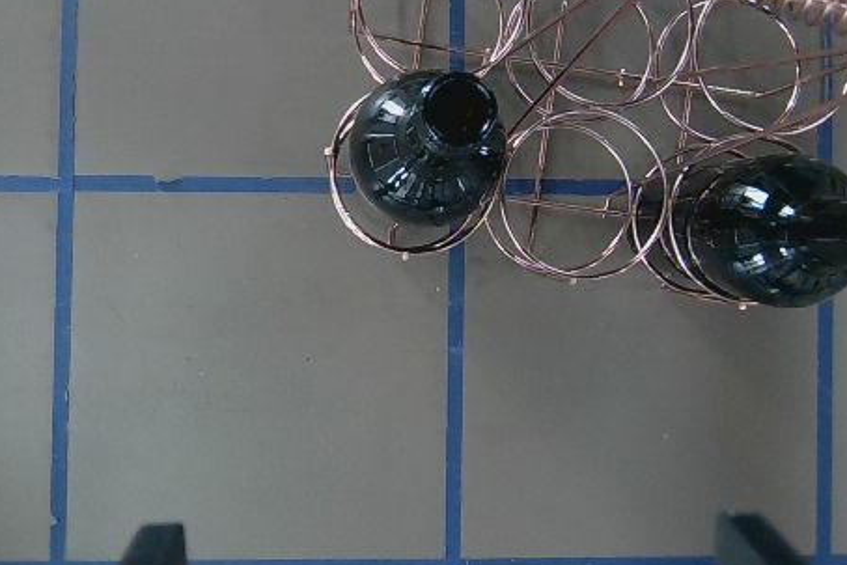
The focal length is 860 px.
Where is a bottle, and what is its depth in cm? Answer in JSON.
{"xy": [428, 135], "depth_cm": 29.2}
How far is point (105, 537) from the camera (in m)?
0.531
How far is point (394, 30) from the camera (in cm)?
54.5
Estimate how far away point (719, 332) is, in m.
0.547
